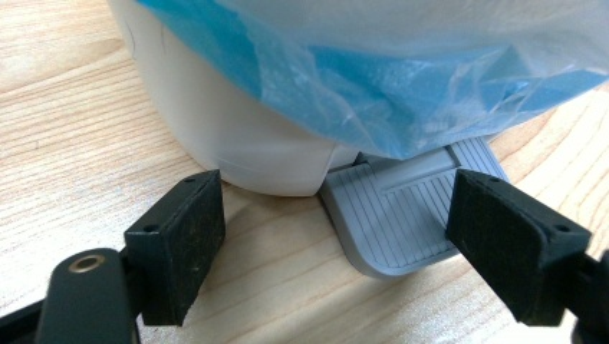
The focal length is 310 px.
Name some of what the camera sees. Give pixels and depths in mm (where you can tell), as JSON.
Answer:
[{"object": "pale plastic liner", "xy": [374, 79]}, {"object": "grey ribbed pedal", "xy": [402, 208], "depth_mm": 95}]

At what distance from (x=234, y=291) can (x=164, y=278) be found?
3.8 cm

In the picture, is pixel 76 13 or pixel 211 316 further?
pixel 76 13

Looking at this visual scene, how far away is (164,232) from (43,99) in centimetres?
10.4

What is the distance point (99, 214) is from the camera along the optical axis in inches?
4.01

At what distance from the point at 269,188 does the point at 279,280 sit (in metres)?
0.03

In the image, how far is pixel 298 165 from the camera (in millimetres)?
92

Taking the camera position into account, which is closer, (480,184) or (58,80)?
(480,184)

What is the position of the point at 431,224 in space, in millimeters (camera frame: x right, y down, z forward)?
(39, 16, 95)

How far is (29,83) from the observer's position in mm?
123

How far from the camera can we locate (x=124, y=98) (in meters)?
0.13

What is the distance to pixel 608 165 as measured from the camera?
5.74 inches

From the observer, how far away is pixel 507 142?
144mm

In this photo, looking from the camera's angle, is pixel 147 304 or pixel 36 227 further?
pixel 36 227

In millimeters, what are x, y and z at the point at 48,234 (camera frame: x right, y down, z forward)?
(-80, 19, 96)

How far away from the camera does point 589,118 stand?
0.529ft

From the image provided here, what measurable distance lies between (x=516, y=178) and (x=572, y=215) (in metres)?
0.03

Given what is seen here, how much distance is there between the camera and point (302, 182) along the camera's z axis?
9.4 cm
